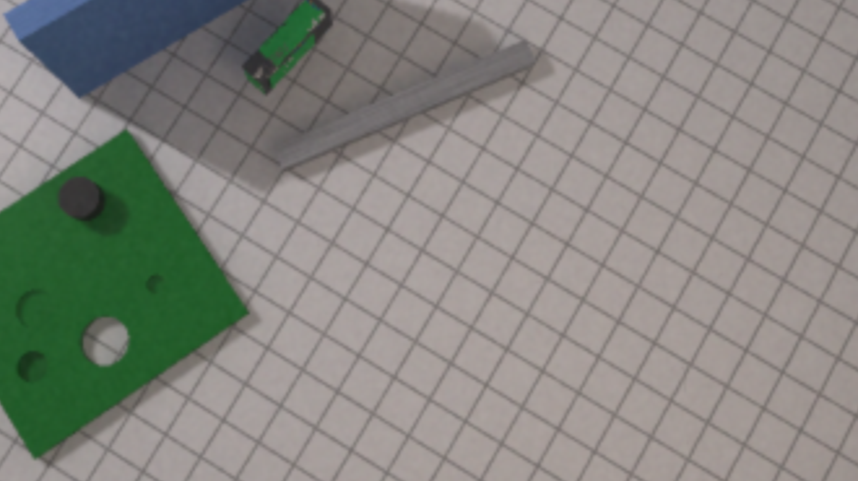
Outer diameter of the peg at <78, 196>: 2.9 centimetres
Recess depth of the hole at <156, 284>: 0.6 centimetres
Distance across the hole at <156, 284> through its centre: 1.3 centimetres
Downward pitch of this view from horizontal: 83°
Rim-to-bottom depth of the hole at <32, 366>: 0.8 centimetres
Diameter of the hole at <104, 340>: 3.4 centimetres
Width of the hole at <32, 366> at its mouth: 2.2 centimetres
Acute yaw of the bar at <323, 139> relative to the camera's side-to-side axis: 24°
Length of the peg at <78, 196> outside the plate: 2.2 centimetres
